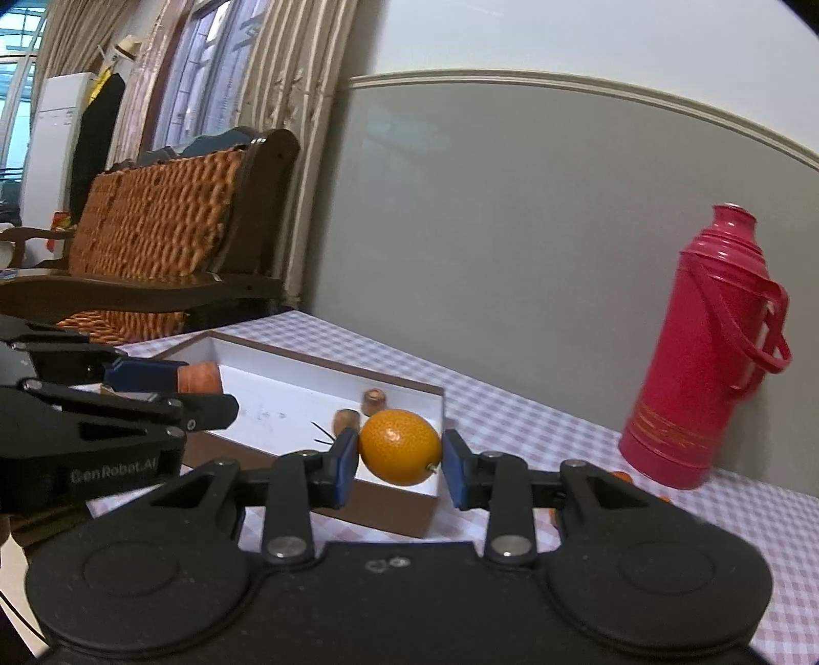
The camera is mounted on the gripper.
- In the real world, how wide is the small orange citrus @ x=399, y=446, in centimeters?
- Around 3.2 centimeters across.
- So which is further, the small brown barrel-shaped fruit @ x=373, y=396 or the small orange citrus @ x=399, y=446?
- The small brown barrel-shaped fruit is further.
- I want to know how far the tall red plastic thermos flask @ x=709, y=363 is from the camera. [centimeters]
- The tall red plastic thermos flask @ x=709, y=363 sits about 34.5 centimeters away.
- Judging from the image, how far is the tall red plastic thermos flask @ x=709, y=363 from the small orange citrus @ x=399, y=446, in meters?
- Close to 0.424 meters.
